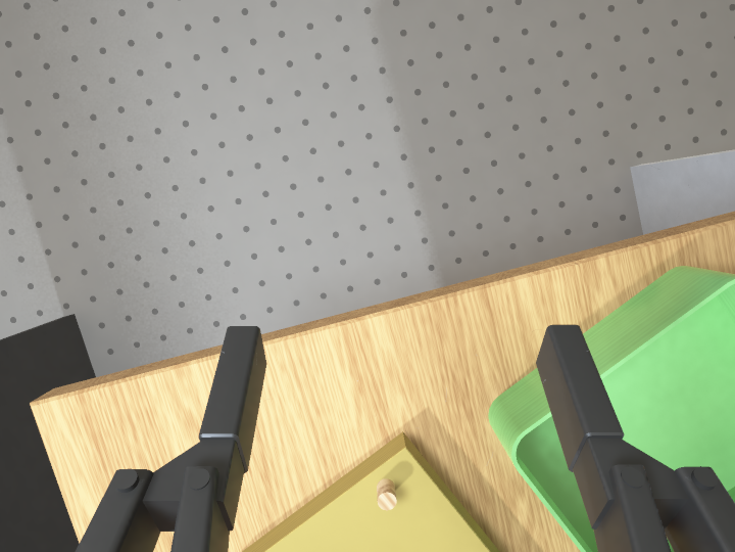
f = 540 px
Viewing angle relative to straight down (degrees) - 7°
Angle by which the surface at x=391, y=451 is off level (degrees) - 89°
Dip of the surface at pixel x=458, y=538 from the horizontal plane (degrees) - 0°
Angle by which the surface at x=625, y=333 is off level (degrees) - 90°
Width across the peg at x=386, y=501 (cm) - 1cm
